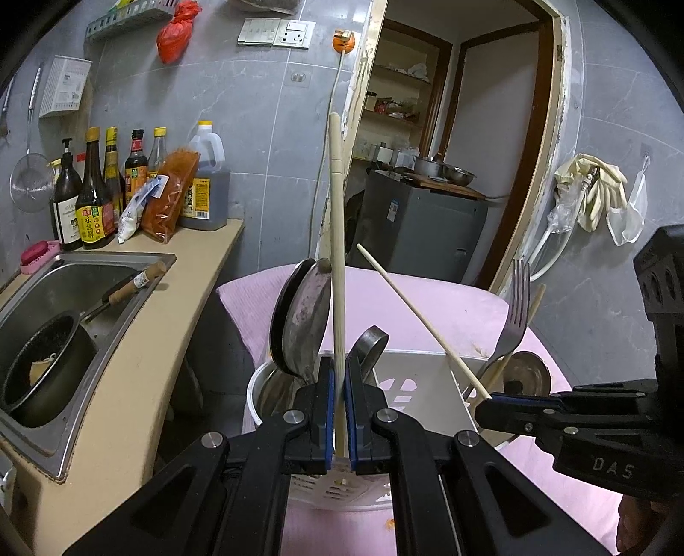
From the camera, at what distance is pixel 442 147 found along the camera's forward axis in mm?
1533

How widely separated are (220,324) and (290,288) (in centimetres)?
71.4

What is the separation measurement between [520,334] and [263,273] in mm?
360

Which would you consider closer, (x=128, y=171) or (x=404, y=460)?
(x=404, y=460)

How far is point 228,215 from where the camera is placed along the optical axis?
607mm

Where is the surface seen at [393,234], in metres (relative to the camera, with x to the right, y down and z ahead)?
(0.248, -0.285, 1.138)

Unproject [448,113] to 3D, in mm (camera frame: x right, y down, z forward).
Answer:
(776, -1300, 1396)

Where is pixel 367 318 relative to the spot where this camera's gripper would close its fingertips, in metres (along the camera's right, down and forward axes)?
(0.040, -0.006, 0.232)

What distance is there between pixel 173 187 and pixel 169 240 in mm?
112

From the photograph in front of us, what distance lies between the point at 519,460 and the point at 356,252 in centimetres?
146.4

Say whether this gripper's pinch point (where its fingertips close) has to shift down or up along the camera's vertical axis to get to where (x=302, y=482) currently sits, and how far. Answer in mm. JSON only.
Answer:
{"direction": "down", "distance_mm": 69}

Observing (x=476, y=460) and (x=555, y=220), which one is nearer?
(x=476, y=460)

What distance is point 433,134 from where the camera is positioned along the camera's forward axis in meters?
1.566

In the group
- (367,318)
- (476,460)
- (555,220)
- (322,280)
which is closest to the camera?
(476,460)

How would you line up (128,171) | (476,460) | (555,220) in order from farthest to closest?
(555,220) > (128,171) > (476,460)

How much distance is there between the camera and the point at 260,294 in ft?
1.276

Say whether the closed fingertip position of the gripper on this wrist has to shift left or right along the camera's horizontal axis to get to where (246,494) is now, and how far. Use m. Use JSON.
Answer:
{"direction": "left", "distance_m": 0.021}

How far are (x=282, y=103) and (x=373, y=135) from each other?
1489 mm

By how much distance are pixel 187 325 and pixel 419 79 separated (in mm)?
2092

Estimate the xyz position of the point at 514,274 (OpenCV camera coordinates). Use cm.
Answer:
(11.6, -1.6, 14.5)

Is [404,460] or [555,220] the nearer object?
[404,460]

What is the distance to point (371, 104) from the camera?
1506 millimetres

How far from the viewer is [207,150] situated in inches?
17.52

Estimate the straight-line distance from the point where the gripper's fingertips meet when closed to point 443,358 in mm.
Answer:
79

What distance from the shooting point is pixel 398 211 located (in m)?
1.096

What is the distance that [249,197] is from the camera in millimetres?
593

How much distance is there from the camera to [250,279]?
0.403 m
